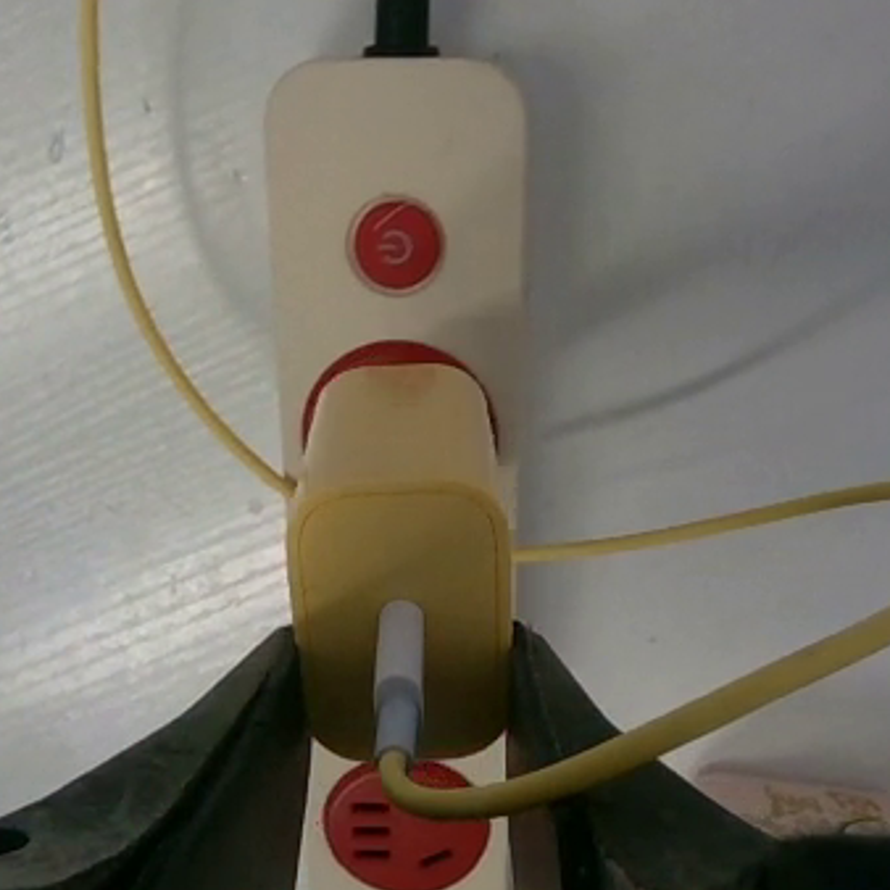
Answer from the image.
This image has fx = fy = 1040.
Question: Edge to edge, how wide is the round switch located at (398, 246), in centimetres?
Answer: 1.6

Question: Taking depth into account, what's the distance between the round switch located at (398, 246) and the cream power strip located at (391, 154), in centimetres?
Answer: 1.5

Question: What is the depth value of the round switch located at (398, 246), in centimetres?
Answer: 18.2

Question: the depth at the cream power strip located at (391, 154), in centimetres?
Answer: 17.7

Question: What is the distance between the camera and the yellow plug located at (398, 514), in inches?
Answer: 5.0

